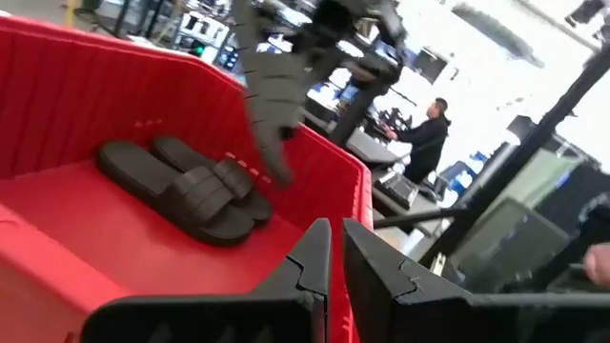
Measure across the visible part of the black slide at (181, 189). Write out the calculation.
Physical size ≈ 26.4 cm
Edge pixels: (112, 141), (247, 236)
Apparent size = √((247 - 112)² + (236 - 141)²) = 165 px
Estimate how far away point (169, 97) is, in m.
0.567
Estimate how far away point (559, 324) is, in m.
0.036
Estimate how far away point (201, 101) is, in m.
0.624
